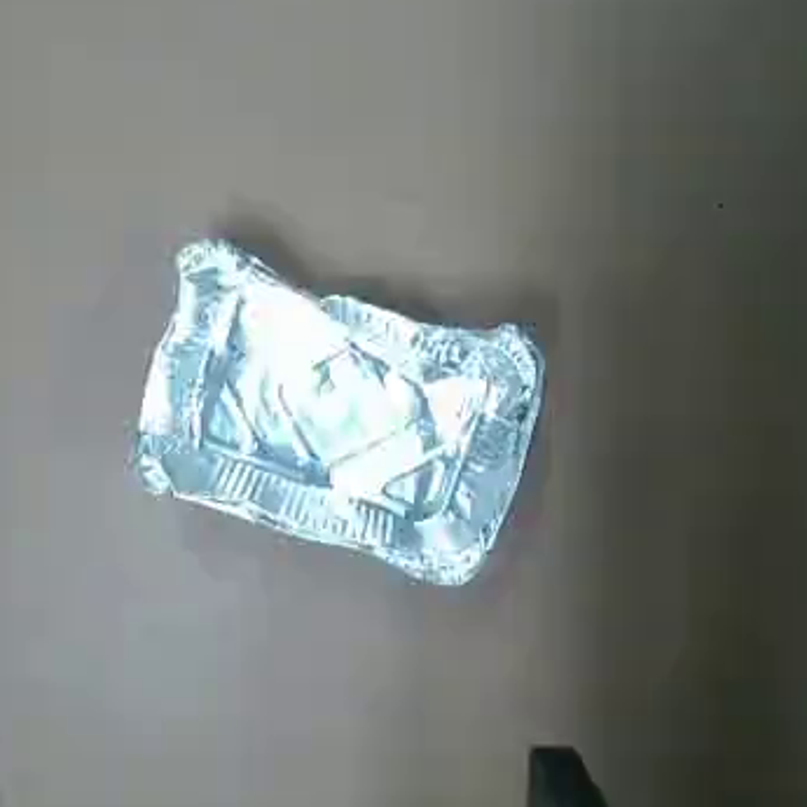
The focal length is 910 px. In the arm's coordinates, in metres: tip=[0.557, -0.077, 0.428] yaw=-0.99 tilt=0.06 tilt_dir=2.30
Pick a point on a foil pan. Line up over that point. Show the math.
Foil pan: pixel (340, 412)
Going straight down, the gripper lands at: (350, 458)
Offset right in the picture ≈ -0.005 m
Offset up in the picture ≈ 0.029 m
Picture right, in the arm's axes = (cos(yaw), sin(yaw)) = (cos(-0.99), sin(-0.99)) = (0.549, -0.836)
Picture up, in the arm's axes = (-sin(yaw), cos(yaw)) = (0.836, 0.549)
Move = offset right * picture right + offset up * picture up = -0.005 * (0.549, -0.836) + 0.029 * (0.836, 0.549) = (0.021, 0.020) m
Goal = tip + move = (0.557, -0.077) + (0.021, 0.020) = (0.578, -0.057) m
Distance to move = sqrt(0.021^2 + 0.020^2) = 0.029 m
Lined up before moving (within 0.02 m)? 0.029 >= 0.02, so no
